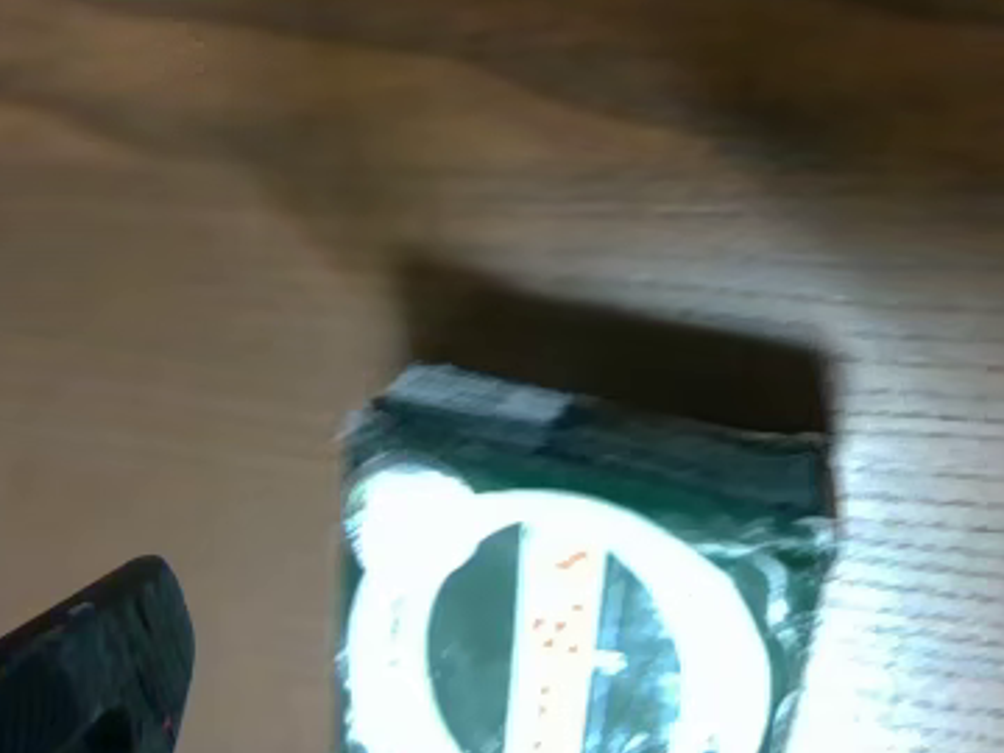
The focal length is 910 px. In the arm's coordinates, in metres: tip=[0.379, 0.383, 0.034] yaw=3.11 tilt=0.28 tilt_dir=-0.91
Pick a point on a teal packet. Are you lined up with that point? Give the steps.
Teal packet: at (589, 550)
Spot straight below the gripper: (644, 545)
Gap right in the picture ≈ -0.007 m
Gap up in the picture ≈ -0.002 m
Picture right, in the arm's axes = (cos(yaw), sin(yaw)) = (cos(3.11), sin(3.11)) = (-1.000, 0.032)
Picture up, in the arm's axes = (-sin(yaw), cos(yaw)) = (-0.032, -1.000)
Move = gap right × picture right + gap up × picture up = -0.007 × (-1.000, 0.032) + (-0.002) × (-0.032, -1.000) = (0.007, 0.002) m
New position = tip + move = (0.379, 0.383) + (0.007, 0.002) = (0.386, 0.385) m
Length of the move = √(0.007² + 0.002²) = 0.007 m
Lined up (within 0.02 m)? 0.007 < 0.02, so yes
